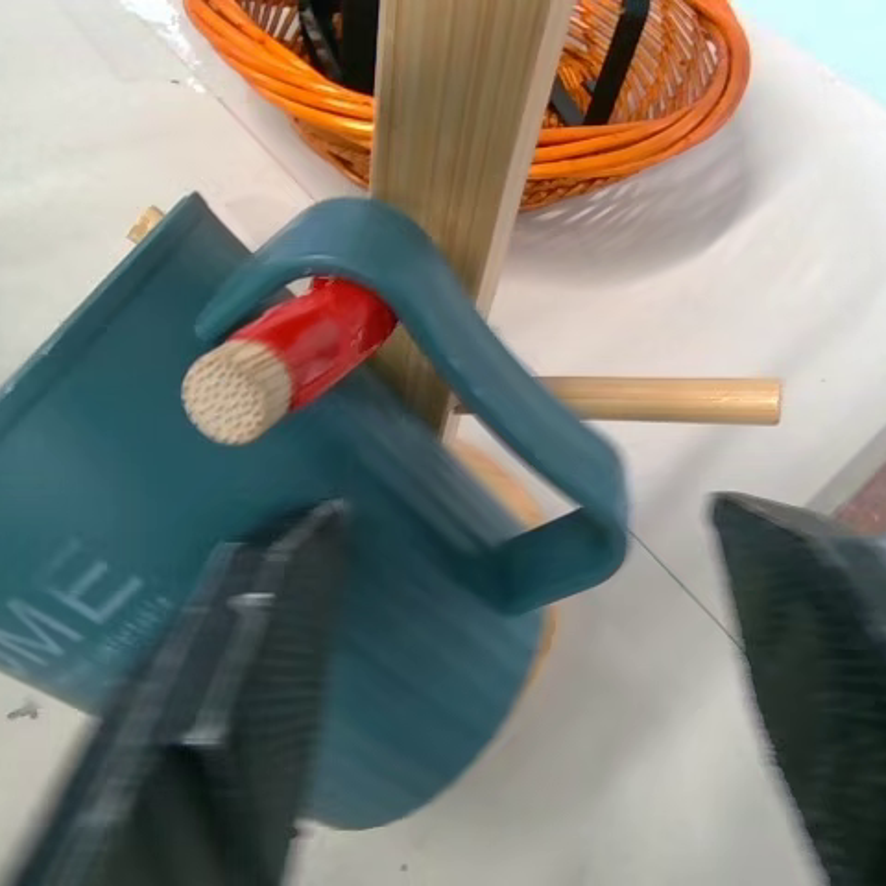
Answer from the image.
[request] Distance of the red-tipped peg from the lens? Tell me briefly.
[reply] Maybe 3 inches.
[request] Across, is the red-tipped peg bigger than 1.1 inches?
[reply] No.
